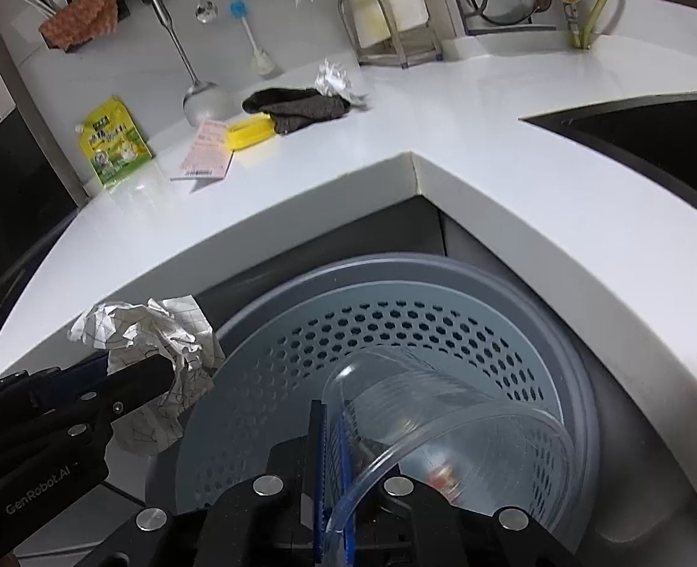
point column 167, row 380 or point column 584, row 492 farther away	point column 167, row 380
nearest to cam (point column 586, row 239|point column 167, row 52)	point column 586, row 239
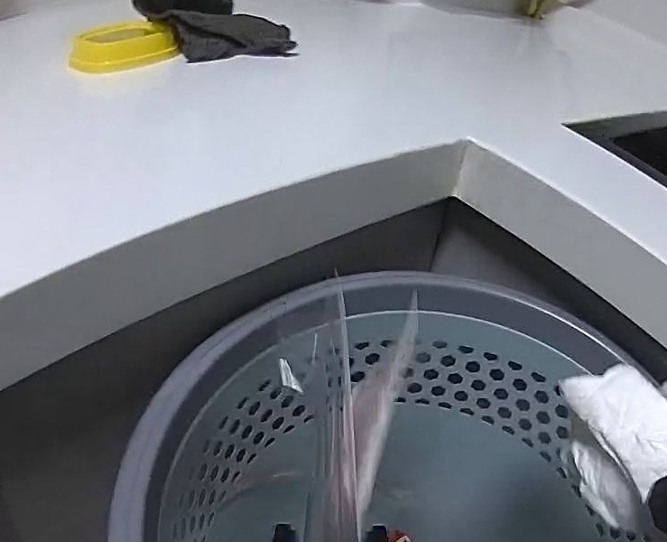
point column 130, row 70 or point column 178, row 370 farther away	point column 130, row 70
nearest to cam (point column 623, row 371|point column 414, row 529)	point column 623, row 371
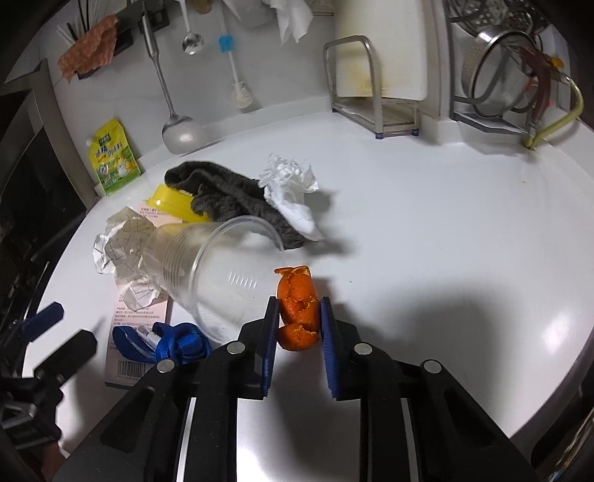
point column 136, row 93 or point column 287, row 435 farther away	point column 136, row 93
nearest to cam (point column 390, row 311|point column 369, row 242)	point column 390, row 311
